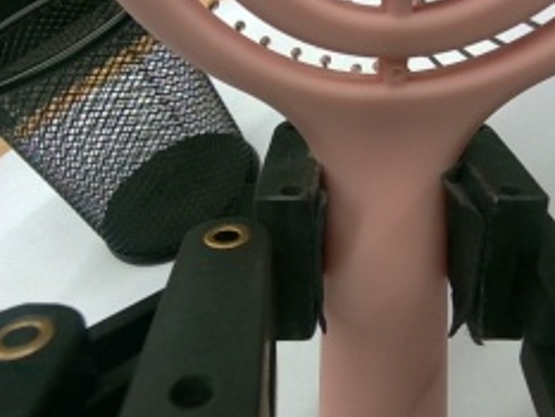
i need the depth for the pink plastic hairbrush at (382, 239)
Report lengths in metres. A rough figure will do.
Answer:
0.09 m
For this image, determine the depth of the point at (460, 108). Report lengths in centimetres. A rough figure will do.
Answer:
8 cm
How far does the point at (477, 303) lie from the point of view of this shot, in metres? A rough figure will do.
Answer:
0.08 m
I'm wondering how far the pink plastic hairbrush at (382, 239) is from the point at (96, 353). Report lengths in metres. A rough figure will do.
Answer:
0.05 m
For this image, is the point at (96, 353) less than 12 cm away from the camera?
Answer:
Yes
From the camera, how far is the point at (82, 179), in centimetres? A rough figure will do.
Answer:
21 cm
